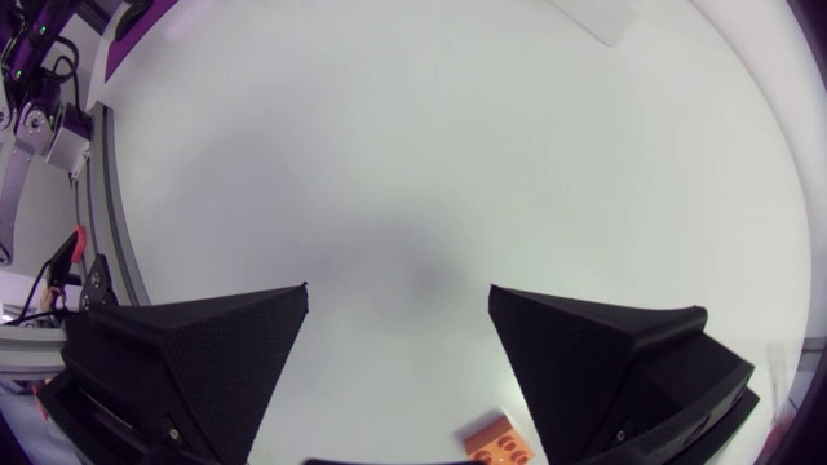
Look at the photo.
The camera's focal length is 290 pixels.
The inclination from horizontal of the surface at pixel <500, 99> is 0°.
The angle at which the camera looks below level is 81°.
